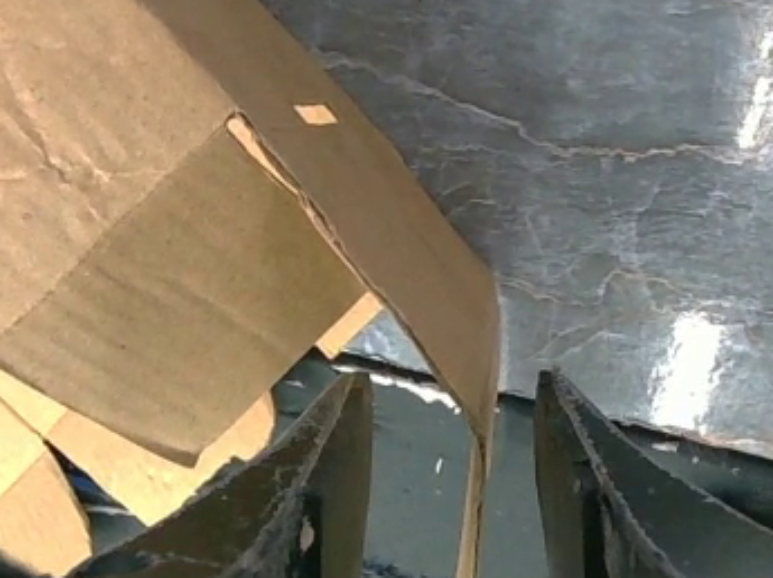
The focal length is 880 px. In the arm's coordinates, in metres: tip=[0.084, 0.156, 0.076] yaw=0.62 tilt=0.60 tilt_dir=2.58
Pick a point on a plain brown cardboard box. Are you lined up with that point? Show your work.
Plain brown cardboard box: at (28, 108)
Where the gripper would land if lowered straight down: (520, 277)
Offset right in the image ≈ -0.049 m
Offset up in the image ≈ 0.051 m
Image right, in the arm's axes = (cos(yaw), sin(yaw)) = (cos(0.62), sin(0.62)) = (0.814, 0.581)
Image up, in the arm's axes = (-sin(yaw), cos(yaw)) = (-0.581, 0.814)
Move = offset right × image right + offset up × image up = -0.049 × (0.814, 0.581) + 0.051 × (-0.581, 0.814) = (-0.070, 0.013) m
Target = tip + move = (0.084, 0.156) + (-0.070, 0.013) = (0.014, 0.169) m
Distance to move = √((-0.070)² + 0.013²) = 0.071 m
Lined up (within 0.02 m)? 0.071 ≥ 0.02, so no
